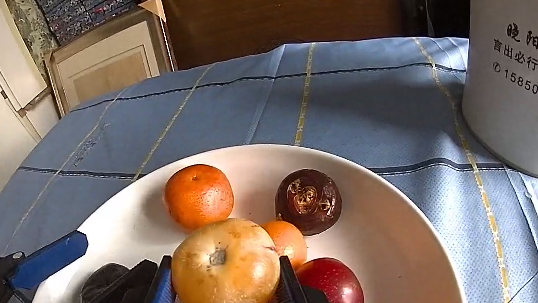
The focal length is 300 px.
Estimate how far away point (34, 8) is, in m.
1.009
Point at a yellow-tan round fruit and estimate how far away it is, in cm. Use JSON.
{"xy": [225, 270], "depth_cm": 10.2}
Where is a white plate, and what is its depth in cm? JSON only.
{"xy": [407, 246], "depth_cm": 13.2}
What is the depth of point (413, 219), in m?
0.133
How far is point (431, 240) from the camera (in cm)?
12.1
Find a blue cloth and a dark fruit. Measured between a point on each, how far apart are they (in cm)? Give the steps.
Blue cloth: at (321, 102), depth ≈ 28.4 cm
Dark fruit: at (308, 200), depth ≈ 16.8 cm
Offset in the image plane ≈ 10.8 cm
Depth offset = 28.4 - 16.8 = 11.6 cm
Straight-line distance = sqrt(offset in the image plane^2 + depth offset^2) = sqrt(10.8^2 + 11.6^2) = 15.8 cm
